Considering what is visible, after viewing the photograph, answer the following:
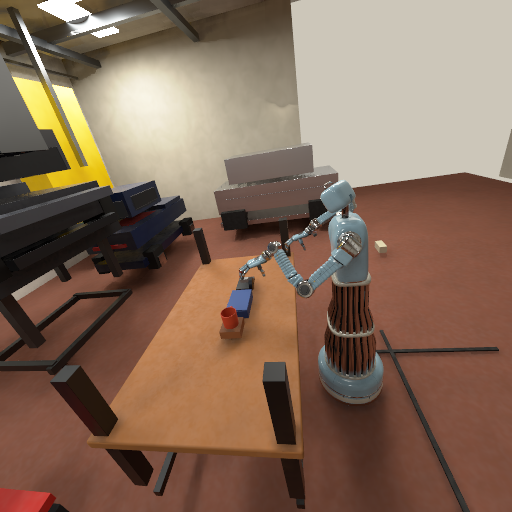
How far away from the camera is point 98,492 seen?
1.549 metres

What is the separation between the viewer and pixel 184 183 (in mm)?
6542

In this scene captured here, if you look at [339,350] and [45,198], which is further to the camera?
[45,198]

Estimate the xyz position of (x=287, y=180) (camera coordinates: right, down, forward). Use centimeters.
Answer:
(57.6, -138.1, 439.7)

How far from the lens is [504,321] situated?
2186 mm

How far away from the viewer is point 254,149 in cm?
594.8

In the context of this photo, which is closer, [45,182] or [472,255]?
[472,255]

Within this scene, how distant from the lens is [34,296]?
427.6 cm

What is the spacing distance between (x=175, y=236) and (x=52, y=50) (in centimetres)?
398.1

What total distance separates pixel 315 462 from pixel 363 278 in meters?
1.191

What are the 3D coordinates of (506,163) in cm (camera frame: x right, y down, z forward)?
(594.5, -219.5, 570.6)

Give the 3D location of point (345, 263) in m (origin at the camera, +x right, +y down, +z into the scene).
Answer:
(0.447, 0.037, 1.201)

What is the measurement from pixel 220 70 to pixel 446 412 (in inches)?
261.59

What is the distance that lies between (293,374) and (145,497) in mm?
1325

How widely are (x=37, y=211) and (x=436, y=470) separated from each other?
3.238 m

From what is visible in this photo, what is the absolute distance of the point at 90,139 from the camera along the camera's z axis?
5060 mm

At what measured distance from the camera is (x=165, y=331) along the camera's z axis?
60.72 inches

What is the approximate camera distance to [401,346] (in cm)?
213.3

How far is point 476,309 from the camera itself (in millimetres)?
2362

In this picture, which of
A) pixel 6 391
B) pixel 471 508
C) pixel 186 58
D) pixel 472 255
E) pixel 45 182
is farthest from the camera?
pixel 186 58

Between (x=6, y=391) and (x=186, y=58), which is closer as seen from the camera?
(x=6, y=391)

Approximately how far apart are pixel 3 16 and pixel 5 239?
15.008ft

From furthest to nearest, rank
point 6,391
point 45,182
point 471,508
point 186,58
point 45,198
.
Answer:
point 186,58 → point 45,182 → point 6,391 → point 45,198 → point 471,508
